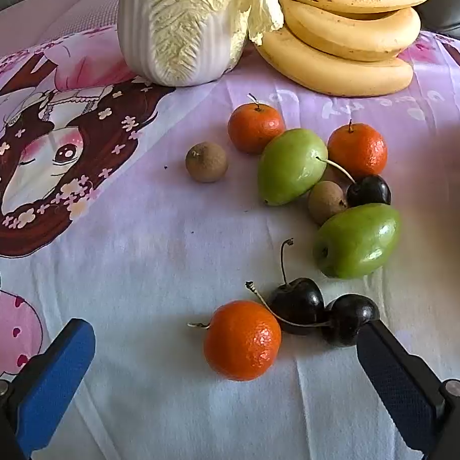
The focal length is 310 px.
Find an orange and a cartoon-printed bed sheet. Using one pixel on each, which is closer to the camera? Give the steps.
Orange: at (243, 338), depth ≈ 12.4 cm
Cartoon-printed bed sheet: at (44, 201), depth ≈ 20.7 cm
Compare the depths: 12.4 < 20.7
Answer: orange
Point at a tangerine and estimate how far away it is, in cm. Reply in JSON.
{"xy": [255, 124], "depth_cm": 19.1}
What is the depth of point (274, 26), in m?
0.17
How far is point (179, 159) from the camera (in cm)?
21.2
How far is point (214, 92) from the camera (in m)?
0.24
